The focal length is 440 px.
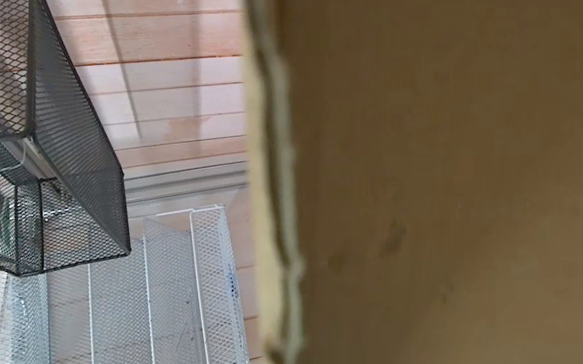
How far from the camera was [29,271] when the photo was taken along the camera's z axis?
1.644 ft

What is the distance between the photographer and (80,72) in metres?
0.442

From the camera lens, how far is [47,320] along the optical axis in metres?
0.605

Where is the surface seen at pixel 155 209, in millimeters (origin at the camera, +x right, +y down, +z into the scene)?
(-211, 39, 675)

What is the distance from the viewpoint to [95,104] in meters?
0.500

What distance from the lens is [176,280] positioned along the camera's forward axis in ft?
2.141

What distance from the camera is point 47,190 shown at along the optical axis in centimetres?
54.1

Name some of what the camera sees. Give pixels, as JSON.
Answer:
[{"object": "cardboard", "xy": [564, 186]}]

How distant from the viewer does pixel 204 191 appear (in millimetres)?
707

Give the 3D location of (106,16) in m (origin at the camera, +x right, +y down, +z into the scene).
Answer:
(-0.165, -0.139, 0.383)

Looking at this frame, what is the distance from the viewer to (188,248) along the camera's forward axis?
26.28 inches
